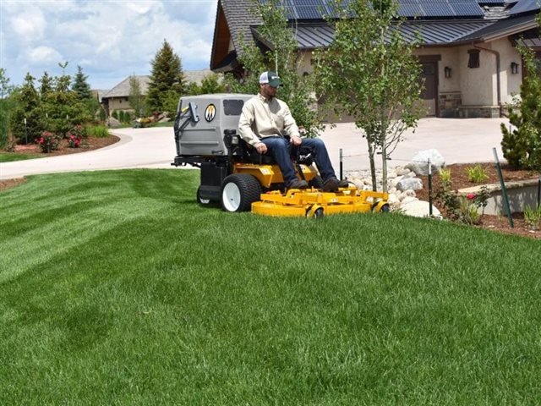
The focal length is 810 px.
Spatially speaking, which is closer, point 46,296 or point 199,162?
point 46,296

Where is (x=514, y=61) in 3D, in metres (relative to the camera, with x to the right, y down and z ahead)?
(9.29, -5.40, 30.73)

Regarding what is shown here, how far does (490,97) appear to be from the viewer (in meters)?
30.4

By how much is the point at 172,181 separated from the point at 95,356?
1174 cm

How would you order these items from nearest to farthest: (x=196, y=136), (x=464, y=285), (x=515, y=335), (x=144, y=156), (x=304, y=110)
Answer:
(x=515, y=335) → (x=464, y=285) → (x=196, y=136) → (x=304, y=110) → (x=144, y=156)

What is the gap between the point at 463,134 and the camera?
23344 mm

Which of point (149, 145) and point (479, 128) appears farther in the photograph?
point (149, 145)

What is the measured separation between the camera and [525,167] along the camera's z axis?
1406 centimetres

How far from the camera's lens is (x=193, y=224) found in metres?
8.57

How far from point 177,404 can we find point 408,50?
776 cm

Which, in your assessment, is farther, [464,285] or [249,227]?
[249,227]

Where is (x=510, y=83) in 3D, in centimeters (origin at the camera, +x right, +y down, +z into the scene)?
(911, -454, 3064)

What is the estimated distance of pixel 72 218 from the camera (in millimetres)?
11352

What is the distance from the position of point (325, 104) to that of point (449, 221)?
3.46 meters

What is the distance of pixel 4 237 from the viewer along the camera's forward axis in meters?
11.1

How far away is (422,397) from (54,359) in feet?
8.15

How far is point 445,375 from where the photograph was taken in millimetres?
4211

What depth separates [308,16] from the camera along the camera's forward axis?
101 feet

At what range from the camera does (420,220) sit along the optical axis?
27.9 ft

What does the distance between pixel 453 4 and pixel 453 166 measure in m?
21.4

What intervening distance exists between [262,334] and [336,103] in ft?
23.0

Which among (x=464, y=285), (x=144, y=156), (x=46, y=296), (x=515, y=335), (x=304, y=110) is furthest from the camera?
(x=144, y=156)

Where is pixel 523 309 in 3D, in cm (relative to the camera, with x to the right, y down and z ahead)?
(163, 69, 521)
